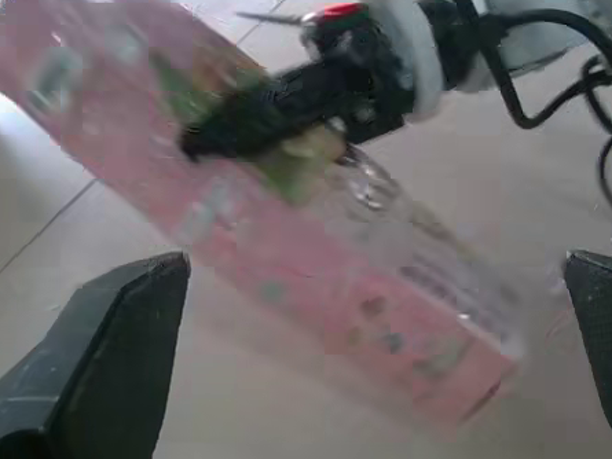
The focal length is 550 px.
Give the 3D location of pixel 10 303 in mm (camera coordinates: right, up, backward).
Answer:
(-179, -45, -332)

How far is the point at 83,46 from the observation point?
0.226m

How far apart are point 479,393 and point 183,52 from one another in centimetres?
20.0

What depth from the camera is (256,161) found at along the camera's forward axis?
23.0 cm

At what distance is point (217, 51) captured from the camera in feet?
0.783

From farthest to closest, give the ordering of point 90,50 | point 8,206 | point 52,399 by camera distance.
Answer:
point 8,206
point 90,50
point 52,399

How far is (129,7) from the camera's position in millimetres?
232

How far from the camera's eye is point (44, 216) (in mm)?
383

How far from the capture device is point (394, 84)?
0.238 metres

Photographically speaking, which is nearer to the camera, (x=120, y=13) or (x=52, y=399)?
(x=52, y=399)

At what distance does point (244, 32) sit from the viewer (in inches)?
21.82

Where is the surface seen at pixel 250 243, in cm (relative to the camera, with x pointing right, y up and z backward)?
(-2.4, -0.6, -23.6)

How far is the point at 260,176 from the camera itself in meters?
0.230

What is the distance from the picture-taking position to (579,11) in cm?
24.4

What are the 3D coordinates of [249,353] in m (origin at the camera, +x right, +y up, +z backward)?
(-0.032, -0.070, -0.306)

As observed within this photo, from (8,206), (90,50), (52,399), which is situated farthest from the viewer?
(8,206)

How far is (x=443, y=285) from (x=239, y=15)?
17.31 inches

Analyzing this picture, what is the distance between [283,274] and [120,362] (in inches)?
6.65

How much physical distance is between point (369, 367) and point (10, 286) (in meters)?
0.234

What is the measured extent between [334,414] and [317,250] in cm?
10.0

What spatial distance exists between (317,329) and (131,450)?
0.175 m

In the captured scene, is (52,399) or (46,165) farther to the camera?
(46,165)

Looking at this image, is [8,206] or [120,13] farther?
[8,206]
